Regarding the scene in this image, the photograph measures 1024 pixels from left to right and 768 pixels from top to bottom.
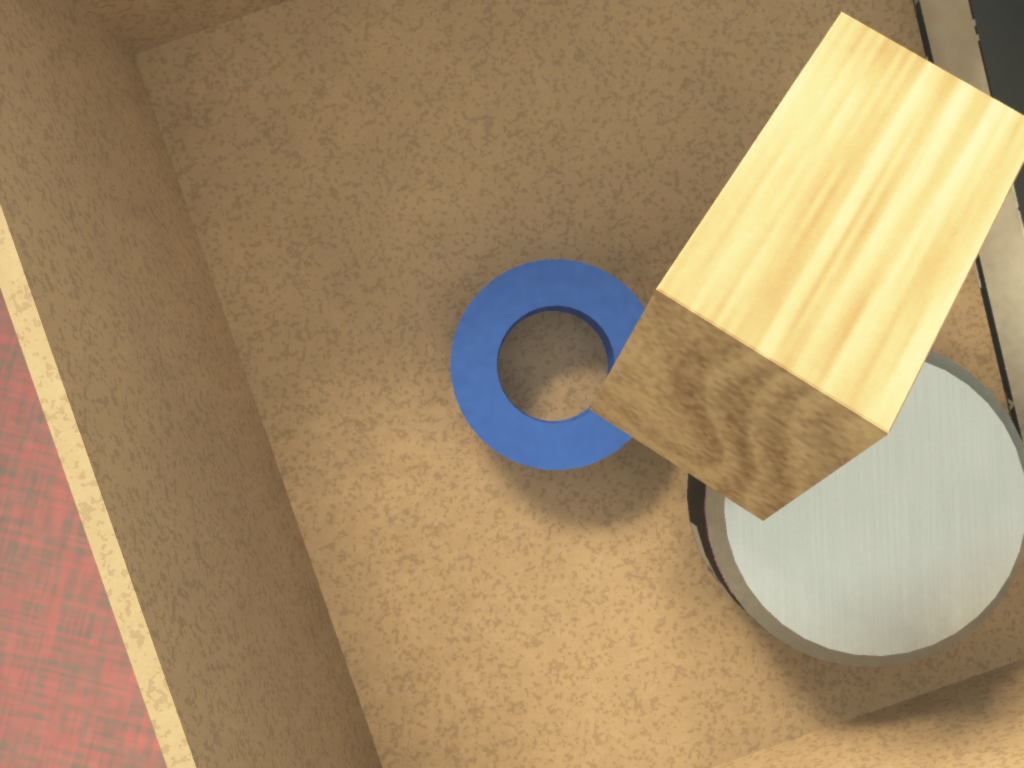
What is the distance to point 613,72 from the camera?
0.282 meters

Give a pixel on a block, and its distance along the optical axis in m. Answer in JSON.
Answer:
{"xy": [818, 274], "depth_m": 0.181}

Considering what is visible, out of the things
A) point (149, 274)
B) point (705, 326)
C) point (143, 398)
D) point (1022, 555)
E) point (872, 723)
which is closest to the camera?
point (705, 326)

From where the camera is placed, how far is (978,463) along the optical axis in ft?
0.809

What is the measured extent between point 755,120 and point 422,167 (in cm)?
9.8

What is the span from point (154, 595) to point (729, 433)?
0.116 m

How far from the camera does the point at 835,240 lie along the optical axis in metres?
0.185

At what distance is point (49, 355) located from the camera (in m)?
0.165

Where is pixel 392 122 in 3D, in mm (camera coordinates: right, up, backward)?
(-35, 76, -282)

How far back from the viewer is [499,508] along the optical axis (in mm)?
282

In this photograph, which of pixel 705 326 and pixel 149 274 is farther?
pixel 149 274

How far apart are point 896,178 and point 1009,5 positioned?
98 millimetres

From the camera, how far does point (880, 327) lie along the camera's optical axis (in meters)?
0.179

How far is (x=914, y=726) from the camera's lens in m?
0.264

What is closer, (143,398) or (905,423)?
(143,398)

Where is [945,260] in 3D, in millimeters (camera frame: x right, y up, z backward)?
(83, 24, -186)

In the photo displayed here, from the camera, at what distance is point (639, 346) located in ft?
0.641
